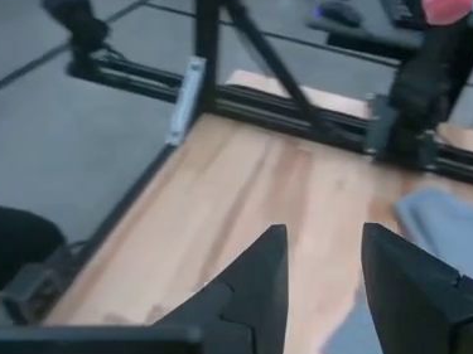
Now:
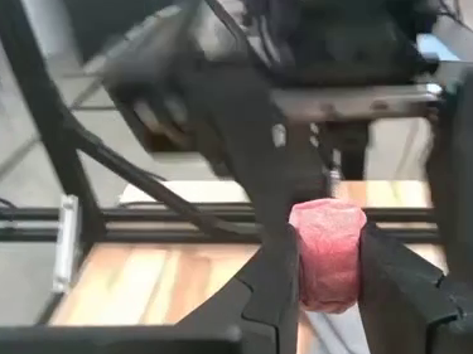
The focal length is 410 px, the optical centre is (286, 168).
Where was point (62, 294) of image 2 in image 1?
[174, 147]
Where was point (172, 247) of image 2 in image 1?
[276, 135]
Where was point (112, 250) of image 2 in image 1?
[219, 123]
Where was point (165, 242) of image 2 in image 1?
[271, 129]
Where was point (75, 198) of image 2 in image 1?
[203, 60]
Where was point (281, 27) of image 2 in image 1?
moved
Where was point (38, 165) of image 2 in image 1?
hidden
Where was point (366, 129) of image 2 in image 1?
moved
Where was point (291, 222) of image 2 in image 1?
moved
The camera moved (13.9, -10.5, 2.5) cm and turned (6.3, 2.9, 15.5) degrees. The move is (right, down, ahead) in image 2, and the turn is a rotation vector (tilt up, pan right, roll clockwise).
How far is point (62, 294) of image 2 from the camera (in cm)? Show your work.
Same point in image 1: (174, 147)
Lens distortion: small
Corrected for the turn = (174, 147) rotated by (-6.3, -2.9, -15.5) degrees = (156, 226)
Parallax in x = 156 - 62 = 94 px
Pixels from centre = 156 - 286 = -130 px
Depth = (focal length · move right - pixels from centre · move ahead) / parallax = (410 · 13.9 - (-130) · 2.5) / 94 = (5699 - (-325)) / 94 = 6024 / 94 = 64.1 cm
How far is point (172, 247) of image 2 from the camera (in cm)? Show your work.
Same point in image 1: (276, 135)
Lens distortion: small
Corrected for the turn = (276, 135) rotated by (-6.3, -2.9, -15.5) degrees = (253, 186)
Parallax in x = 253 - 172 = 81 px
Pixels from centre = 253 - 286 = -33 px
Depth = (focal length · move right - pixels from centre · move ahead) / parallax = (410 · 13.9 - (-33) · 2.5) / 81 = (5699 - (-82.5)) / 81 = 5781.5 / 81 = 71.4 cm
